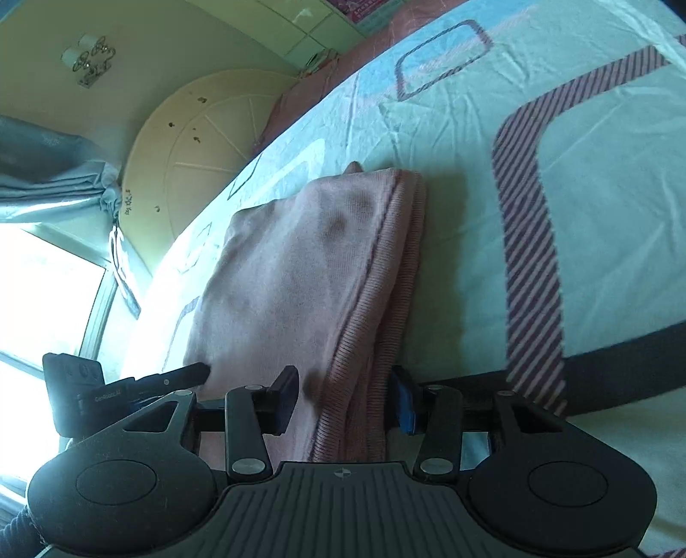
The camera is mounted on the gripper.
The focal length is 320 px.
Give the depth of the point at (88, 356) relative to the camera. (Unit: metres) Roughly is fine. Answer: 0.95
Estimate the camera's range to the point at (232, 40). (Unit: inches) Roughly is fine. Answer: 64
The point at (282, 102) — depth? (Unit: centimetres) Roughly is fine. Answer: 167
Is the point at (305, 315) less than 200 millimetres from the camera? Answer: Yep
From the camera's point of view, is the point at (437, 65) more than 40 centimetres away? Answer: Nope
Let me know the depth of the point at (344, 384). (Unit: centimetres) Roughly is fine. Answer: 12
